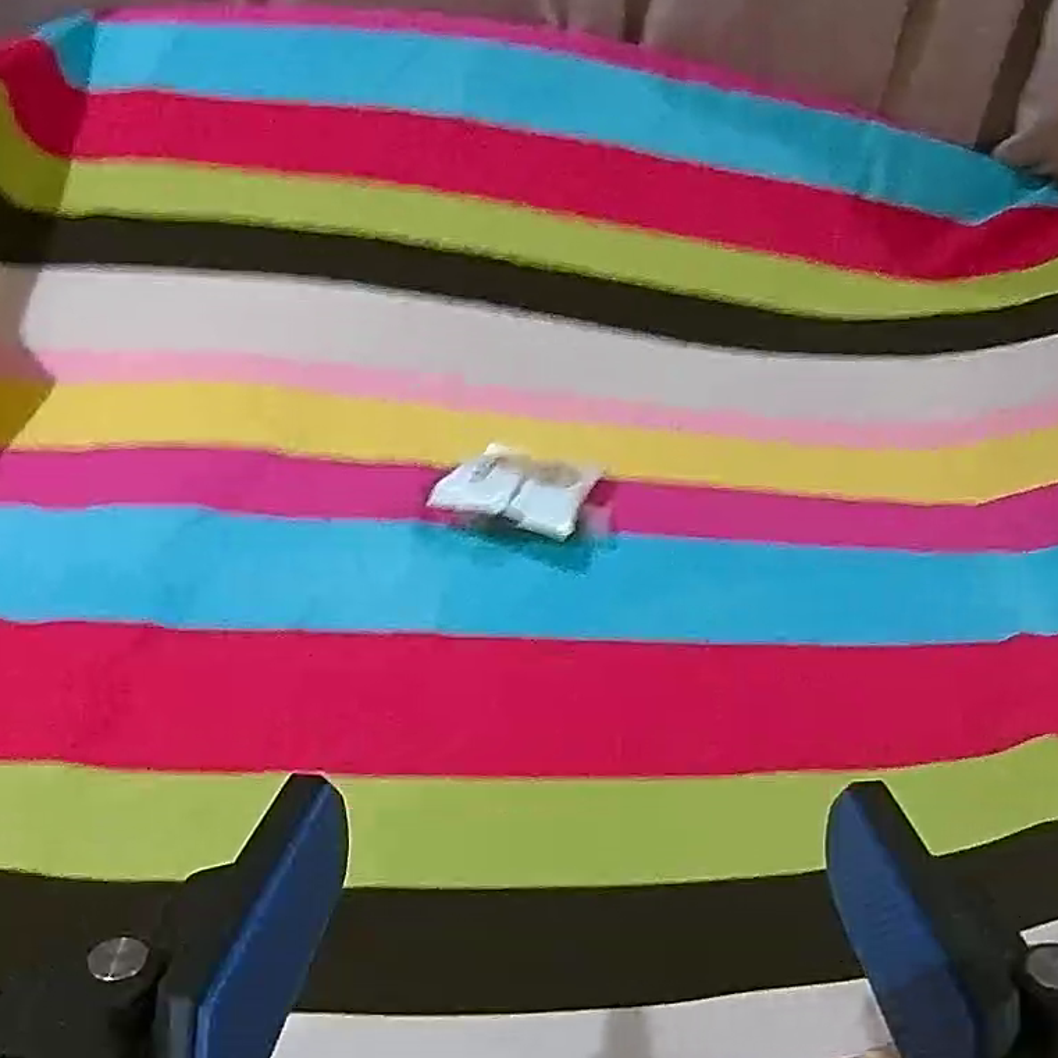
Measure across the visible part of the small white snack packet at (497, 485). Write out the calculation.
Actual size ~ 6.2 cm
Opposite edges: (448, 474), (583, 506)
Size in the image = sqrt((583 - 448)**2 + (506 - 474)**2) = 139 px
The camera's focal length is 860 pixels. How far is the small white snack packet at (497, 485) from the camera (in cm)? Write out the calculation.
Distance from the camera = focal length * actual size / size in the image = 860 * 6.2 / 139 = 38.4 cm
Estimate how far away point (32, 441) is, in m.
0.356
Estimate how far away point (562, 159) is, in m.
0.554
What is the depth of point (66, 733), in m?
0.264
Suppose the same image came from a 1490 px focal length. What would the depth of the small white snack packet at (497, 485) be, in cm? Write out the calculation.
Distance from the camera = focal length * actual size / size in the image = 1490 * 6.2 / 139 = 66.5 cm
